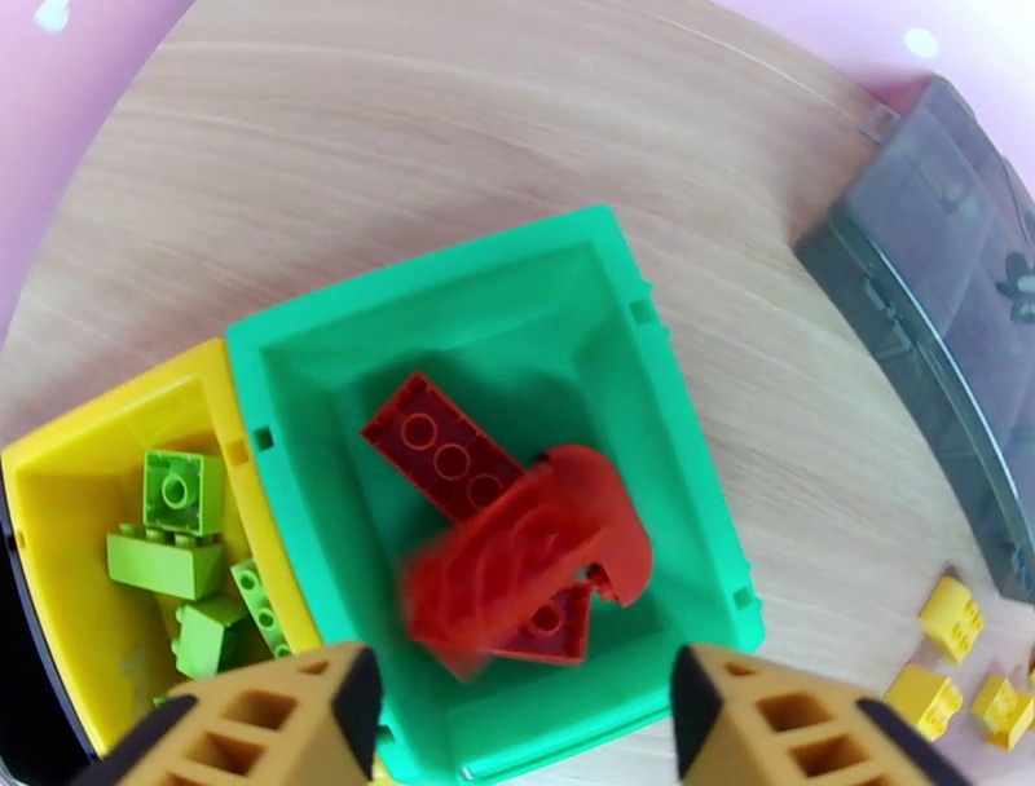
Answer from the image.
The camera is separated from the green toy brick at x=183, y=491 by one hundred eighty-nine millimetres.
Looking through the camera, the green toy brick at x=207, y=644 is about one hundred sixty-seven millimetres away.
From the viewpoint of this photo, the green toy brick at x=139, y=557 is one hundred sixty-eight millimetres away.
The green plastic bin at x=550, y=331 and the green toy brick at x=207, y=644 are one hundred ninety millimetres apart.
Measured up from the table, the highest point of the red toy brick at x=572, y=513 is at fifty-one millimetres.
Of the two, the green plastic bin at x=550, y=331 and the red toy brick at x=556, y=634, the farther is the green plastic bin.
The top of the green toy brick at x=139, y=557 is thirty-six millimetres above the table.
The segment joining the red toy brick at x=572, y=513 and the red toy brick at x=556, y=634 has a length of fifty millimetres.
